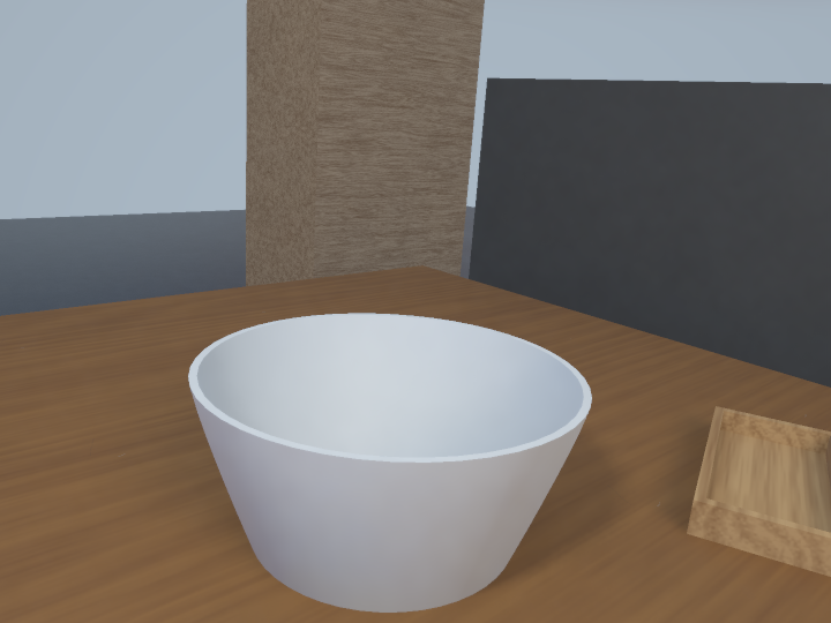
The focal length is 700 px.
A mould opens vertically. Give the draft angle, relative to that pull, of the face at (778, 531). roughly 1°
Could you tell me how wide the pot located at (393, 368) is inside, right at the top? roughly 5 inches
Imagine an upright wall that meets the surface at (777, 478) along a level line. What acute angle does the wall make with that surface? roughly 90°
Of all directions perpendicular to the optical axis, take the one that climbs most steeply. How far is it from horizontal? roughly 74°
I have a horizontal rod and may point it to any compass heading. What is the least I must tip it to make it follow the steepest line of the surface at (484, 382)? roughly 73°
